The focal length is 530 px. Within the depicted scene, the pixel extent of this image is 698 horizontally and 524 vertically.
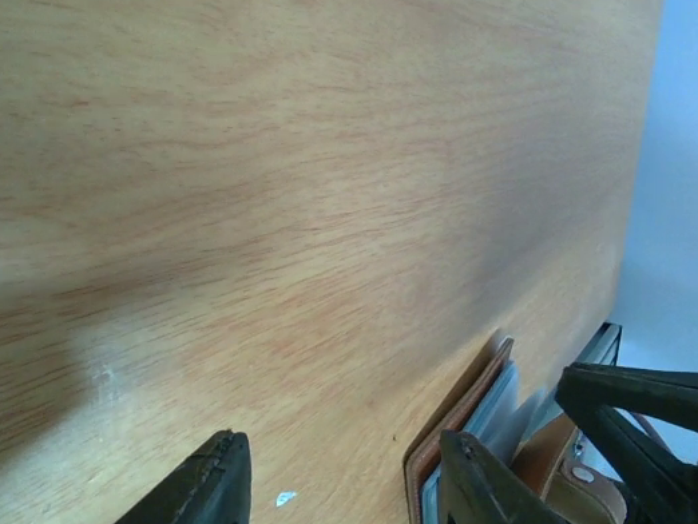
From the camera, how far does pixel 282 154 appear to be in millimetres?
131

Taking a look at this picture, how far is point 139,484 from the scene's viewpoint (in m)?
0.112

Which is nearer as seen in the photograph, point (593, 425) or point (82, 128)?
point (82, 128)

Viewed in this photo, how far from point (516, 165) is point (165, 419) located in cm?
21.4

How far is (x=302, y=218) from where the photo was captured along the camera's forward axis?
0.141 m

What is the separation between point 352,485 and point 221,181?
0.411ft

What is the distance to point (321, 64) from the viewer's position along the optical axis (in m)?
0.138

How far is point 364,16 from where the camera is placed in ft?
0.488

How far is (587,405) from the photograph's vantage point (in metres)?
0.204

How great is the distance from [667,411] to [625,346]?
0.526 metres

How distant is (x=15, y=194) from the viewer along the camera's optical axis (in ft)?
0.275

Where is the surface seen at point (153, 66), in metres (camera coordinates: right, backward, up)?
(-0.037, -0.100, 0.037)

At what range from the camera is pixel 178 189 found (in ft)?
0.356

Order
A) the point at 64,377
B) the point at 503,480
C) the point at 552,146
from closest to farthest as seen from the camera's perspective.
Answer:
the point at 503,480
the point at 64,377
the point at 552,146

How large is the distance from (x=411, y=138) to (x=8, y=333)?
13.4 centimetres

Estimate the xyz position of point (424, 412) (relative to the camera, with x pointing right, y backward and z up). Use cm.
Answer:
(3.3, -22.7, -6.6)

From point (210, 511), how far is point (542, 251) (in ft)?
0.967

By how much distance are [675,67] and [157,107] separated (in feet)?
1.994

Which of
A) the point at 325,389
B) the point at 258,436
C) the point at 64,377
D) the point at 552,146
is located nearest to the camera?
the point at 64,377

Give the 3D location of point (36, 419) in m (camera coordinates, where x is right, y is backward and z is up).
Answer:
(-0.056, -0.092, -0.028)

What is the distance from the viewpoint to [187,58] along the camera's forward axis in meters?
0.106

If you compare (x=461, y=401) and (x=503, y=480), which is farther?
(x=461, y=401)

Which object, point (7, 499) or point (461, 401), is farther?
point (461, 401)
